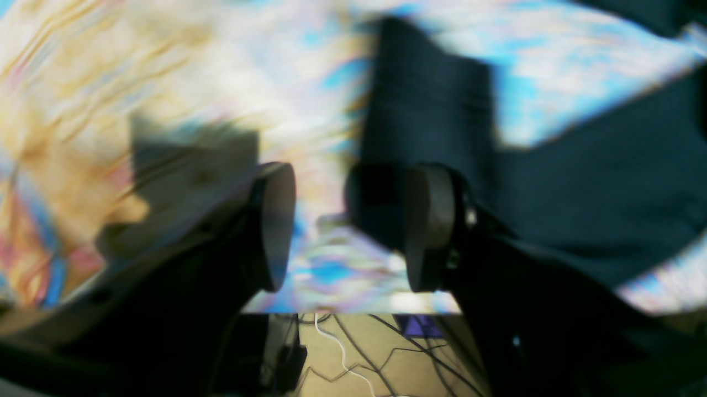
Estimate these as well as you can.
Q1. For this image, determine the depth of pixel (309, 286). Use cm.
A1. 14.0

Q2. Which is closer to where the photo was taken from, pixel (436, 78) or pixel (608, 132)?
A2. pixel (436, 78)

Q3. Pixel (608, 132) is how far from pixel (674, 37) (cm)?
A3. 6.3

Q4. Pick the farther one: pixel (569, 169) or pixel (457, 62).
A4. pixel (569, 169)

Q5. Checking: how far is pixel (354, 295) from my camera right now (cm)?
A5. 14.8

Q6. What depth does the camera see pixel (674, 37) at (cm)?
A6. 15.8

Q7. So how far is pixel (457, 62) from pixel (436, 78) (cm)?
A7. 1.2

